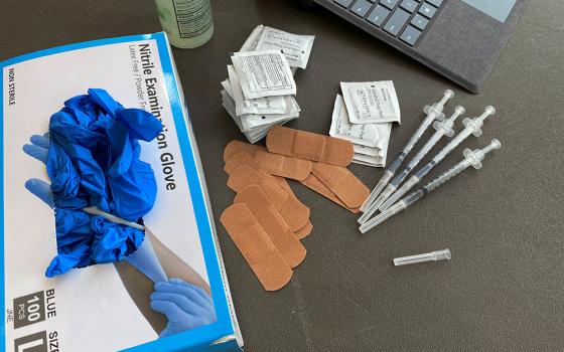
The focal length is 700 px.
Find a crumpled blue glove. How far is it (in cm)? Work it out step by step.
Location: (96, 177)
Endpoints: (92, 264), (100, 91)
Size in the image = sqrt((100 - 92)^2 + (264 - 91)^2) = 173 px
Physical size ≈ 11.9 cm
Depth = focal length * physical size / size in the image = 700 * 11.9 / 173 = 48.2 cm
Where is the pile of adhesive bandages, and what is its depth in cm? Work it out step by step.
Location: (275, 200)
Endpoints: (247, 260), (319, 136)
Size in the image = sqrt((319 - 247)^2 + (260 - 136)^2) = 143 px
Physical size ≈ 11.0 cm
Depth = focal length * physical size / size in the image = 700 * 11.0 / 143 = 53.8 cm
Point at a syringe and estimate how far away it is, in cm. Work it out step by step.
Location: (433, 184)
Endpoints: (361, 231), (499, 142)
Size in the image = sqrt((499 - 361)^2 + (231 - 142)^2) = 164 px
Physical size ≈ 12.8 cm
Depth = focal length * physical size / size in the image = 700 * 12.8 / 164 = 54.6 cm
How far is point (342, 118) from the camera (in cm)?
56.7
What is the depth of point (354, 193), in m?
0.535
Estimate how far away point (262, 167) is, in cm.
54.5
